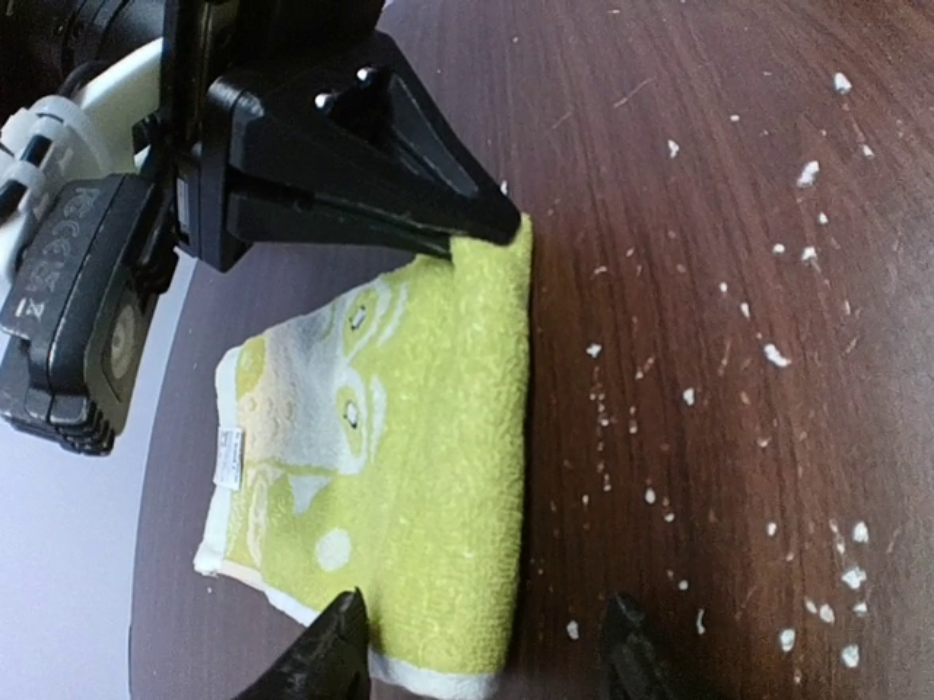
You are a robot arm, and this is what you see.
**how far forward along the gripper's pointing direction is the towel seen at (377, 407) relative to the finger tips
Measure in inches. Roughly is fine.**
3 inches.

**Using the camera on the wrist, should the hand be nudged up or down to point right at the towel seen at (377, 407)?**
Up.

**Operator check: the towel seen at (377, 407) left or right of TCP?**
Left.

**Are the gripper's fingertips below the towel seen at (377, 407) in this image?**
Yes.

